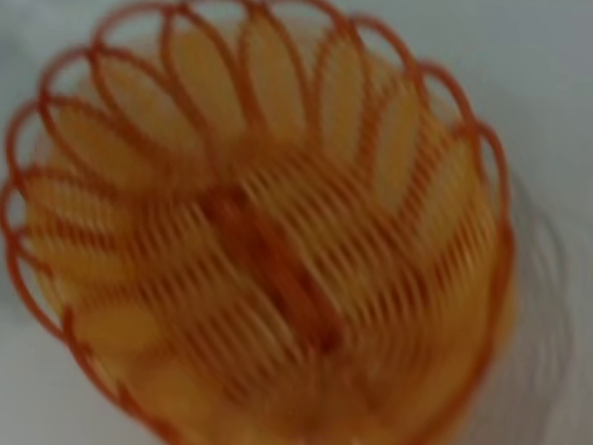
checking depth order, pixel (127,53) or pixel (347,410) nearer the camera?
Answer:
pixel (347,410)
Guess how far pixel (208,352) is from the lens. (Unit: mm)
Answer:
308
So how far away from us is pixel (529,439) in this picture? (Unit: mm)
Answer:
290
